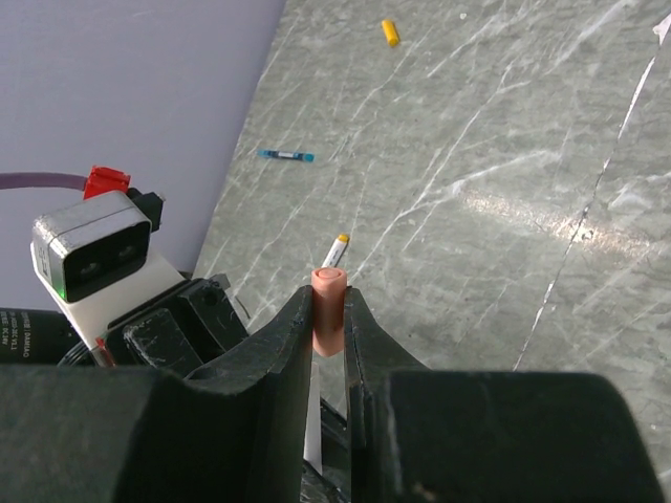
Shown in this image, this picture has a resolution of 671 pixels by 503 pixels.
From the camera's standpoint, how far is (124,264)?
20.5cm

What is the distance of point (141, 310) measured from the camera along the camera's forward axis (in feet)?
0.70

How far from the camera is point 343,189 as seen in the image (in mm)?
486

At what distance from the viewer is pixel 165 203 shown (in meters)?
0.64

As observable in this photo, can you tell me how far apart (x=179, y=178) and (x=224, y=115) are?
123 millimetres

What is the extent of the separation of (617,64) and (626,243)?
142 mm

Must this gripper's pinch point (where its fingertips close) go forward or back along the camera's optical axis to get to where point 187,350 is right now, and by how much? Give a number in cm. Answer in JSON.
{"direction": "forward", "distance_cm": 5.1}

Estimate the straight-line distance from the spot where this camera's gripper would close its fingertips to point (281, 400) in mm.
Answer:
74

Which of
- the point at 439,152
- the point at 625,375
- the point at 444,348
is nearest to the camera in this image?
the point at 625,375

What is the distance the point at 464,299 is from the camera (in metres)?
0.37

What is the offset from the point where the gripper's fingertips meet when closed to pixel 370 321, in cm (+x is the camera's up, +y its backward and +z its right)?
(-0.1, 3.9, 1.3)

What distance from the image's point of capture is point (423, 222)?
1.340ft

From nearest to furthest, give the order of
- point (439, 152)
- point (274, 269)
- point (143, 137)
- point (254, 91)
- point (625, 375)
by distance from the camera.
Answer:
point (625, 375) < point (439, 152) < point (274, 269) < point (143, 137) < point (254, 91)

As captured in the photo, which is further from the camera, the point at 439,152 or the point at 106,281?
the point at 439,152

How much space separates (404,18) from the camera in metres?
0.47

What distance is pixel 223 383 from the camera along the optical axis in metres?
0.07

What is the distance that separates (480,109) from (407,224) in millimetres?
129

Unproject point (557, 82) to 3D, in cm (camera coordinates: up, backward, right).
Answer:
(14.1, -34.5, 18.0)

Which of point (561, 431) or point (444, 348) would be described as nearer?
point (561, 431)

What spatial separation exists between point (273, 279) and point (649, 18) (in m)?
0.45

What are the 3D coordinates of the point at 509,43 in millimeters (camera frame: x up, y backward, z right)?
(190, -378, 153)

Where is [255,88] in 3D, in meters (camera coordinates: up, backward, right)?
(0.263, -0.671, -0.144)

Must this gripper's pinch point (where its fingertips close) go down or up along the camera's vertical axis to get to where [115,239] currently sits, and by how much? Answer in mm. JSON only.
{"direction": "up", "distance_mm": 23}

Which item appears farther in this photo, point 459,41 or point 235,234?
point 235,234

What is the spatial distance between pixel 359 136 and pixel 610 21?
10.03 inches

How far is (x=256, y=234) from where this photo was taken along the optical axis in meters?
0.58

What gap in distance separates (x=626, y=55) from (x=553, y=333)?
222mm
